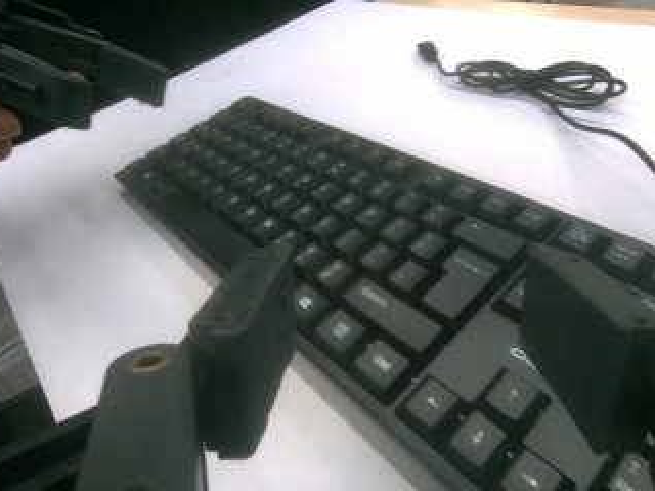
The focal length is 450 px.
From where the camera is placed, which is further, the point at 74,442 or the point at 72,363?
the point at 72,363

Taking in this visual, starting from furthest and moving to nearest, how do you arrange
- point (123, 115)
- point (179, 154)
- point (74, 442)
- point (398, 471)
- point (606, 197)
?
point (123, 115) → point (179, 154) → point (606, 197) → point (398, 471) → point (74, 442)

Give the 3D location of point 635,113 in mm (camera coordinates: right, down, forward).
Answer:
(200, -86, 270)

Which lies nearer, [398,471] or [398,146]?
[398,471]

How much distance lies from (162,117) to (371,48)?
221 mm

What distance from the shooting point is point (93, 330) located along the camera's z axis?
0.25m

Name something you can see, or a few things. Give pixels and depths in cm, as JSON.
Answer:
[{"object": "keyboard", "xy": [367, 228], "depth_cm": 22.3}]

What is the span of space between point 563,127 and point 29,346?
342 mm

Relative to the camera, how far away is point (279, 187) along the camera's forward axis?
27.7 centimetres

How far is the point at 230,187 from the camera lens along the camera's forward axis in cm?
29.2

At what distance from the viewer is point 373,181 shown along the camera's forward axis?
249 millimetres

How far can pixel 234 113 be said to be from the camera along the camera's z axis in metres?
0.37

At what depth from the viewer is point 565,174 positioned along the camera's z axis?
245 millimetres

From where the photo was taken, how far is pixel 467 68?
356 mm

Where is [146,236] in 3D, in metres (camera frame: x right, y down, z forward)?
(-0.117, -0.006, 0.303)

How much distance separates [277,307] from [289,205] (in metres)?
0.17

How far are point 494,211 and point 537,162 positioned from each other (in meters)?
0.08

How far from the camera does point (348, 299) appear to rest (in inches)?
7.58
